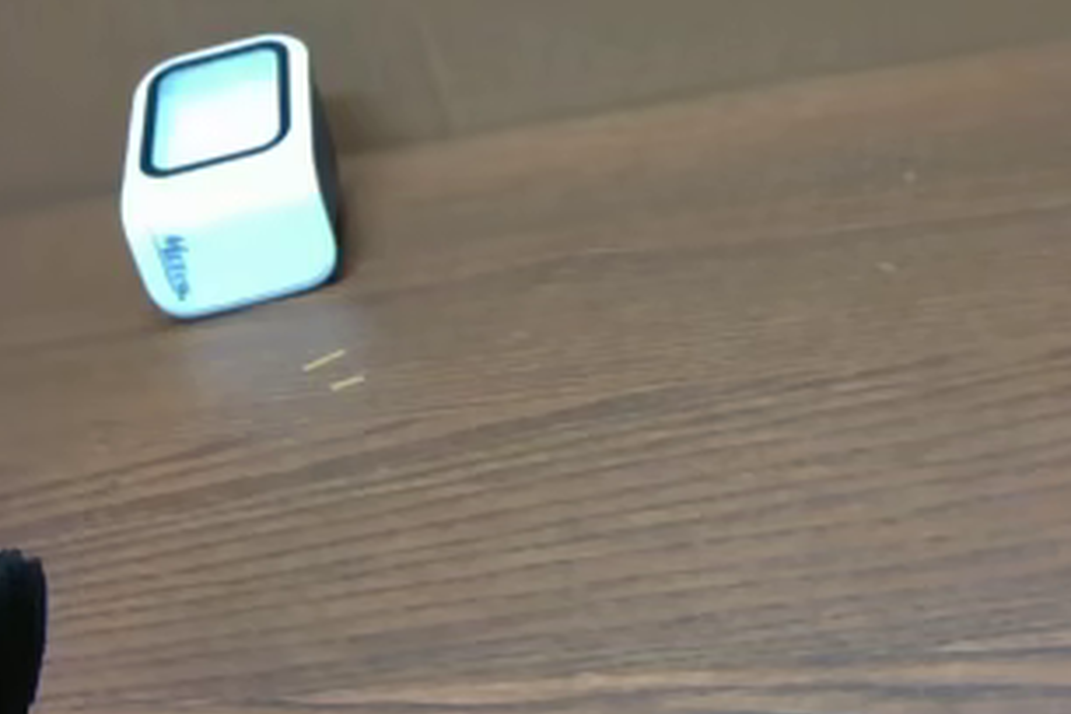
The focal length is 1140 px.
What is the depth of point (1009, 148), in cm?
50.0
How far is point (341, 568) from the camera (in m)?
0.358
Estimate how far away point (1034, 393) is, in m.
0.360
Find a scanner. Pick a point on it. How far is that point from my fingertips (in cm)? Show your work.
Where the fingertips would meet: at (575, 619), depth ≈ 9.5 cm
Scanner: at (229, 176), depth ≈ 50.4 cm
Forward = object depth - fingertip depth = 50.4 - 9.5 = 40.9 cm
Right of the fingertips ≈ -15.4 cm
Down from the fingertips ≈ -4.6 cm
Total distance = √(forward² + right² + down²) = √(40.9² + (-15.4)² + (-4.6)²) = 43.9 cm
